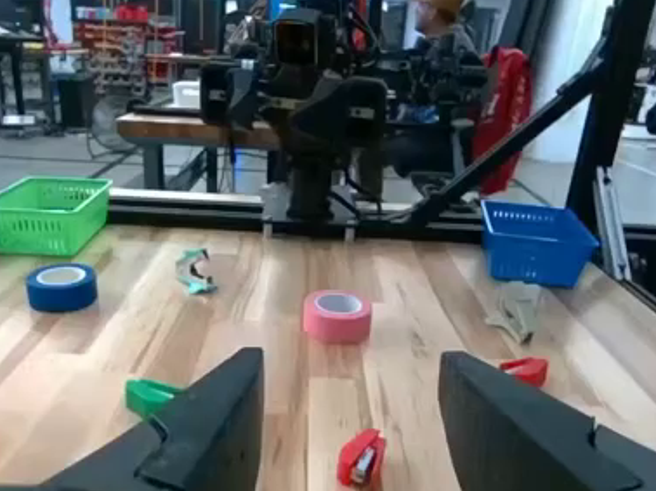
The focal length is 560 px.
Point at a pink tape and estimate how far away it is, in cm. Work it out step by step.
Position in the image: (337, 311)
Endpoints: (304, 316), (370, 316)
Size in the image = 370 - 304 = 66 px
Physical size: about 5.7 cm
Distance = focal length * physical size / size in the image = 560 * 5.7 / 66 = 48.4 cm
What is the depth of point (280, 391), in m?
0.42
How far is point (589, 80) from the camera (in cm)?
67.1
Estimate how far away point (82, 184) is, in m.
0.74
